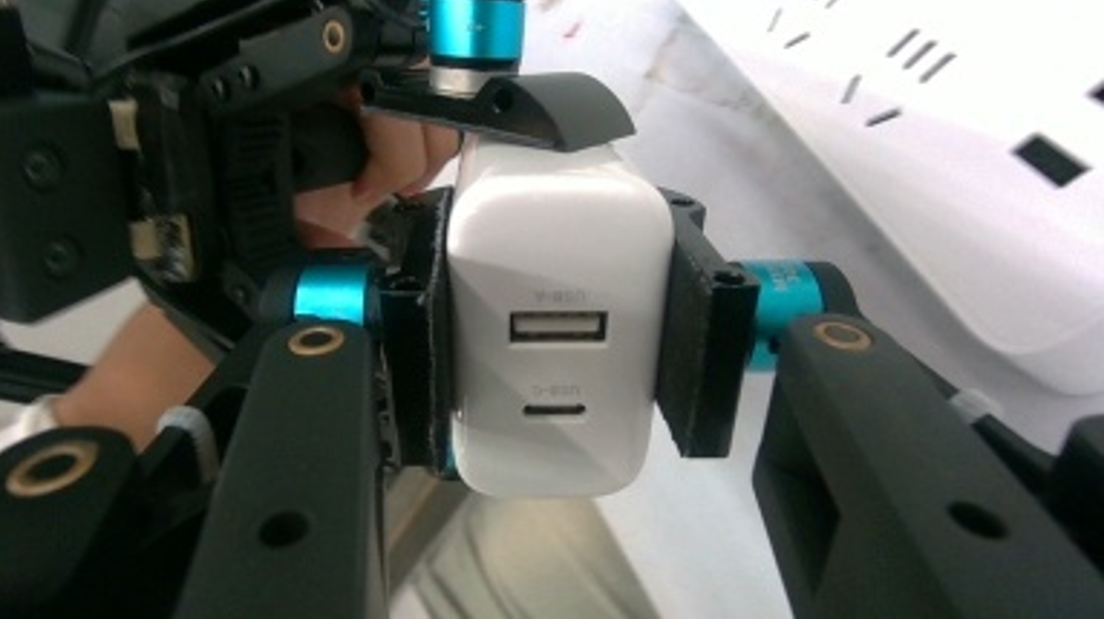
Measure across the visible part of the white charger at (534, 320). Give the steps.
Actual span ≈ 3.2 cm
Opposite edges: (456, 315), (660, 330)
Span in pixels = √((660 - 456)² + (330 - 315)²) = 205 px
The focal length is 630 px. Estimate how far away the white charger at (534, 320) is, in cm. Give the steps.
Distance = focal length · actual span / span in pixels = 630 · 3.2 / 205 = 9.8 cm
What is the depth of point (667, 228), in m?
0.09
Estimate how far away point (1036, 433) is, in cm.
12.8
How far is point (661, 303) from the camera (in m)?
0.10
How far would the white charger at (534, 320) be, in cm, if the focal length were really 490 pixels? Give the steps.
Distance = focal length · actual span / span in pixels = 490 · 3.2 / 205 = 7.6 cm
